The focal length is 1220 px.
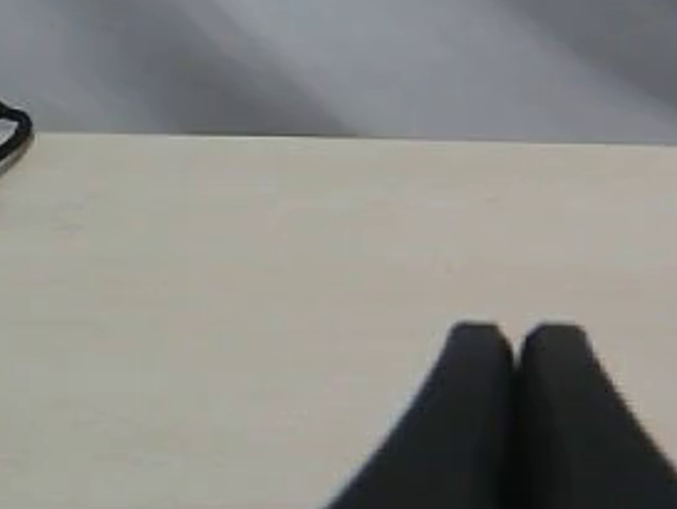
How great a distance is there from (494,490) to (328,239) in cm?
53.2

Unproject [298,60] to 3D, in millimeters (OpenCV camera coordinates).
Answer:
(-31, -147, 934)

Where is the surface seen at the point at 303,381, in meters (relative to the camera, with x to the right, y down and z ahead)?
(-0.013, 0.051, 0.516)

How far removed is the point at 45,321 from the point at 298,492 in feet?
0.554

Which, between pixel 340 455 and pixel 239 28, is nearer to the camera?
pixel 340 455

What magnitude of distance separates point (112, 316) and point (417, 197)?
176 millimetres

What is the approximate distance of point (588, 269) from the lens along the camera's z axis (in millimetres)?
584

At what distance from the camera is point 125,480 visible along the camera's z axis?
470 millimetres

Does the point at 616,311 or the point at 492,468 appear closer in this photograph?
the point at 492,468

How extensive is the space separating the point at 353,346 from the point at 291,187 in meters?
0.160

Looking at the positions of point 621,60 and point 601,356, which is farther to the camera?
point 621,60

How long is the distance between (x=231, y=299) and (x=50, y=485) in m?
0.133

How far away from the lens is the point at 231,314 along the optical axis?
0.564 metres

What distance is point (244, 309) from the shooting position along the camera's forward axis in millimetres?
568

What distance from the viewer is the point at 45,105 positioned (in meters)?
0.982

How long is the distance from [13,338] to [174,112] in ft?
1.450

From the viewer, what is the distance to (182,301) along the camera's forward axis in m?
0.577

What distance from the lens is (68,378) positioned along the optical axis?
528mm

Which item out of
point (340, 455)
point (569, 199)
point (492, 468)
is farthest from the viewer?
point (569, 199)

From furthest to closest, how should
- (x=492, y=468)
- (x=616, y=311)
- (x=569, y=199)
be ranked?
(x=569, y=199) > (x=616, y=311) > (x=492, y=468)

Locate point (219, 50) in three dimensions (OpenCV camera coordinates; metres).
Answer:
(-0.091, -0.155, 0.936)

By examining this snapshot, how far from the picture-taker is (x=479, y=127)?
947 millimetres

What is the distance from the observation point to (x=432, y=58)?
3.011ft
